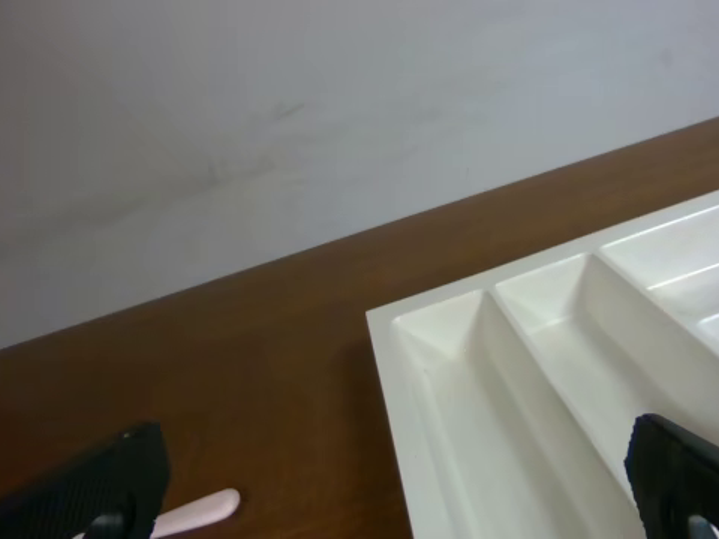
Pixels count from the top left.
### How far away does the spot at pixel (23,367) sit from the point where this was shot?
23.5 inches

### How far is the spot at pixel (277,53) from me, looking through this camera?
20.8 inches

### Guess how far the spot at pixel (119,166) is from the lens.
22.5 inches

